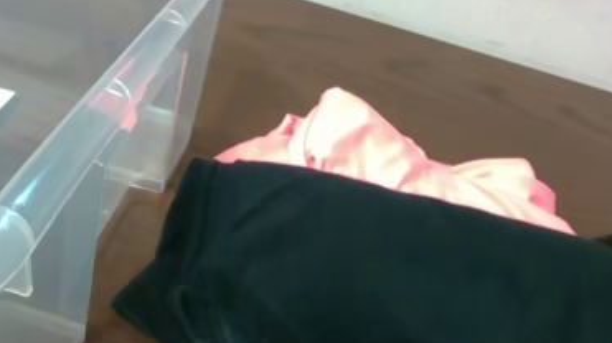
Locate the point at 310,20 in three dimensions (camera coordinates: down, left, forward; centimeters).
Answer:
(-14.9, -0.3, 54.7)

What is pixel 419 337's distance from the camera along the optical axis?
21.8 centimetres

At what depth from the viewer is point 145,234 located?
0.283 metres

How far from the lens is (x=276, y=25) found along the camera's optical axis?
1.705 ft

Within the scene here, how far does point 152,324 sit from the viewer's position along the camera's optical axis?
0.765ft

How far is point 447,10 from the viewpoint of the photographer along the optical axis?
57.5cm

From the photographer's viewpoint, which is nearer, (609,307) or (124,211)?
(609,307)

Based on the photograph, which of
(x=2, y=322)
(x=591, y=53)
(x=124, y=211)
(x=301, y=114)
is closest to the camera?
(x=2, y=322)

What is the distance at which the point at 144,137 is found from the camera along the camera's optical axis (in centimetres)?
29.3

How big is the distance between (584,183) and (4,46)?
0.452 meters

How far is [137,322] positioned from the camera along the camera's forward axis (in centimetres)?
23.7

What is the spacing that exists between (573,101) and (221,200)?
41.8cm

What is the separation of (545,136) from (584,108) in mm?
90

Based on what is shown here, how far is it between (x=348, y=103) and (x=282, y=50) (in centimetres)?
19.3

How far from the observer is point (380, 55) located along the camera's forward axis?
0.523 meters

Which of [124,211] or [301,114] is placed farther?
[301,114]

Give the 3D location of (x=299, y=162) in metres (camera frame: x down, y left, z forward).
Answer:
(-0.004, 0.004, 0.288)

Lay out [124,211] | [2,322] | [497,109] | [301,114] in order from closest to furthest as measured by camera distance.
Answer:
[2,322], [124,211], [301,114], [497,109]

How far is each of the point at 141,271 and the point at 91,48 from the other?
0.224 meters

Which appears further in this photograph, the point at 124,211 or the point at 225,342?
the point at 124,211

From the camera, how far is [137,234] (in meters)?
0.282

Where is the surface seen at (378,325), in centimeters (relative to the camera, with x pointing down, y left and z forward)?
(6.4, -2.9, 22.0)
